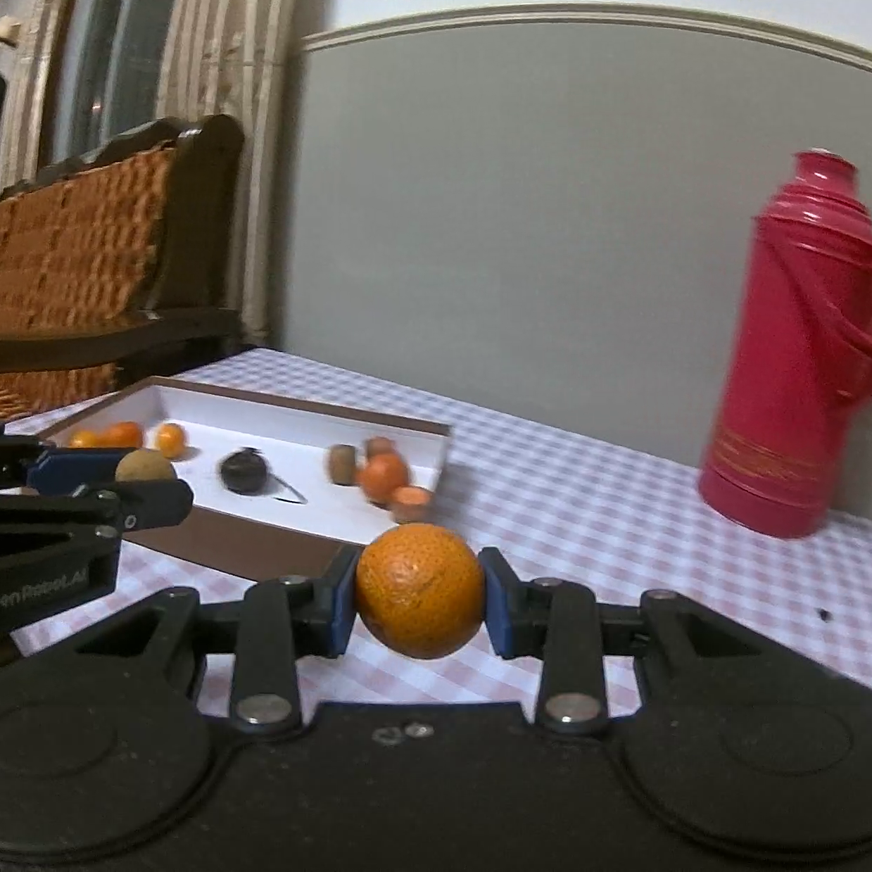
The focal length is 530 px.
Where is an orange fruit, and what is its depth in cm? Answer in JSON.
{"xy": [419, 580], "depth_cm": 11.7}
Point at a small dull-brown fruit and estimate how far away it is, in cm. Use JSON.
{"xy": [340, 457], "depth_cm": 43.4}
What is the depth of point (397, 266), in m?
0.733
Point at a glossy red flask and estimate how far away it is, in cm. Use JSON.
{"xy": [825, 378], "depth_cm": 35.9}
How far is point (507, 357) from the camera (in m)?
0.685
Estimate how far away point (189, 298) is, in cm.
77.1
